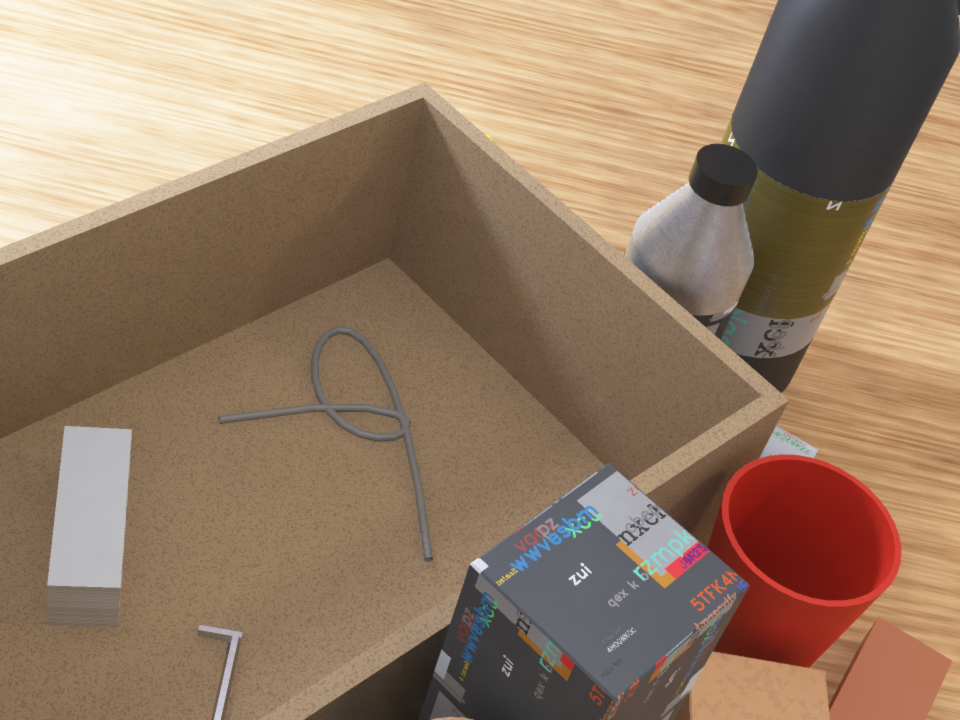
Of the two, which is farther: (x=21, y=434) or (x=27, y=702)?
(x=21, y=434)

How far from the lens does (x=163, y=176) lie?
910mm

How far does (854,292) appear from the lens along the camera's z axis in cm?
96.1

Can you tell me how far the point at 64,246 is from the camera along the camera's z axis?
0.696 metres

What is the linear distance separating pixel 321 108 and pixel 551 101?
15.6cm

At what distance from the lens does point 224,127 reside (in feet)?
3.115

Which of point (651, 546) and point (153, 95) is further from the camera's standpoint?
point (153, 95)

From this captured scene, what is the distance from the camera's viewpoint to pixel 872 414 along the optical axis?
0.892 m

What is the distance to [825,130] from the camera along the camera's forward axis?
0.735 metres

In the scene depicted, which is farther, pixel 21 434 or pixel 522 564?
pixel 21 434

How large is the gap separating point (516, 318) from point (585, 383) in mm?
54

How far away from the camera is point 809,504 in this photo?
727mm

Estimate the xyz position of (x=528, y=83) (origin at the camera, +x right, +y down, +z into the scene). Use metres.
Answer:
(0.032, -0.184, 1.040)

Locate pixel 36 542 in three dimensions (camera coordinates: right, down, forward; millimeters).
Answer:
(-205, 84, 722)

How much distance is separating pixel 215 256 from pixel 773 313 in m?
0.291

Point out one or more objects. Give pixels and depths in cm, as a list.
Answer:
- cup [804,553]: 74.2 cm

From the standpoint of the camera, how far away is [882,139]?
0.738 meters

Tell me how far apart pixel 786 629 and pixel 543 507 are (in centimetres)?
16.0
